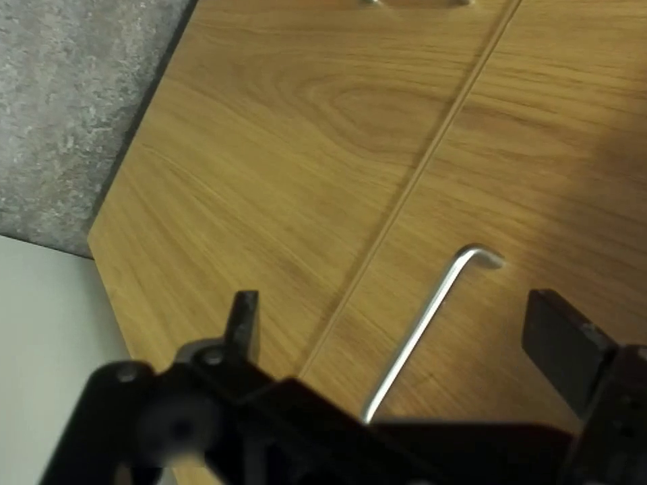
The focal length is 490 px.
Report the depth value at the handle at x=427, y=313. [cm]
25.2 cm
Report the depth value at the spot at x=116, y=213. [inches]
30.4 in
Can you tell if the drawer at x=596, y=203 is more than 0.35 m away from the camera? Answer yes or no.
no
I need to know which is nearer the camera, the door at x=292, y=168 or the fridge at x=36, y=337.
the door
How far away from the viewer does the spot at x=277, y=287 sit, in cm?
38.0 cm
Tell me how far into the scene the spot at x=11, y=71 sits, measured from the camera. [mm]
798 mm
